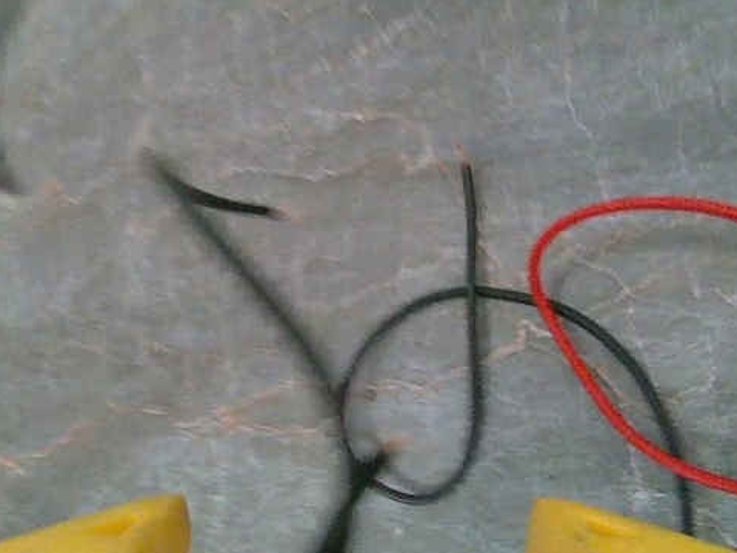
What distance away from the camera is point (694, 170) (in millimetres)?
160

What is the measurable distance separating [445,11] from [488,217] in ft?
0.25

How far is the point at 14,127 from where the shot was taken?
0.36m

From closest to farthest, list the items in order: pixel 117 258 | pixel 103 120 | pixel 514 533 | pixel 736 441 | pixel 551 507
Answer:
pixel 551 507 < pixel 736 441 < pixel 514 533 < pixel 117 258 < pixel 103 120

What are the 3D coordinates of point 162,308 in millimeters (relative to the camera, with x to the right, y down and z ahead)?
(-91, 14, 263)

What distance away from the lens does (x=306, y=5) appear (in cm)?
24.3

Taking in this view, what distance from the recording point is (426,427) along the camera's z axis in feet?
0.62

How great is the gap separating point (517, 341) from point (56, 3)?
0.34 m

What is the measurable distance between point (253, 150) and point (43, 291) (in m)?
0.15

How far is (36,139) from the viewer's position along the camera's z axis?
1.116 ft

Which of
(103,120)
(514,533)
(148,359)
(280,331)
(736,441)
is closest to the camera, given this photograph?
(736,441)

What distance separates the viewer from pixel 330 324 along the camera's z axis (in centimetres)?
21.4

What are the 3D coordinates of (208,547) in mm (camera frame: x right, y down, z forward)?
(-62, 105, 228)

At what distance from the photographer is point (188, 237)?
260 millimetres

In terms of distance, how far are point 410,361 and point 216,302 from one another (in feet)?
0.30

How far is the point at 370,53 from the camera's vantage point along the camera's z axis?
0.22m

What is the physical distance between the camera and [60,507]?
0.28 m

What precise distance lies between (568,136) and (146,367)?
195mm

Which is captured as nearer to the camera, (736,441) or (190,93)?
(736,441)

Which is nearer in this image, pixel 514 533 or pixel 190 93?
pixel 514 533

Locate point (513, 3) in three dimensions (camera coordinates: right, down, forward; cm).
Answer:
(4.6, -8.7, 19.5)

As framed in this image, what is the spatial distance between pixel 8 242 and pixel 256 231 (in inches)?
7.57

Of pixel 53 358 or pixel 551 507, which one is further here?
pixel 53 358
